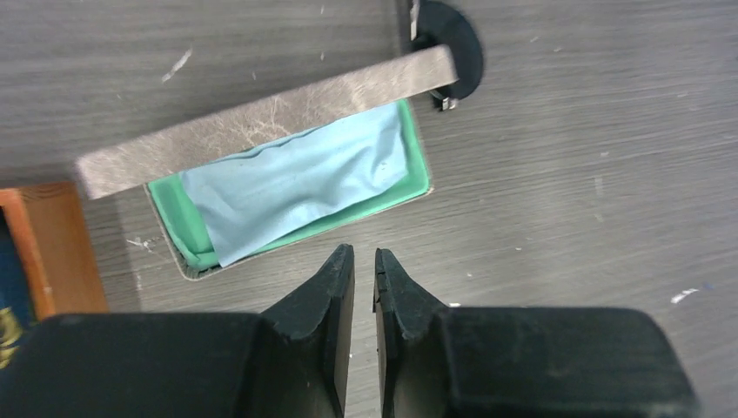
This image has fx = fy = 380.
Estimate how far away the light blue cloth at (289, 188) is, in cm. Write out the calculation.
Real size: about 12.9 cm
Edge pixels: (203, 219), (404, 149)
Apparent size = sqrt((404 - 203)^2 + (219 - 149)^2) = 213 px
Depth = focal length * real size / apparent size = 380 * 12.9 / 213 = 23.0 cm
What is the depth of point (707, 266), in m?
0.34
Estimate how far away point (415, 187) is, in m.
0.24
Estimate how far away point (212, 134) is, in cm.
14.6
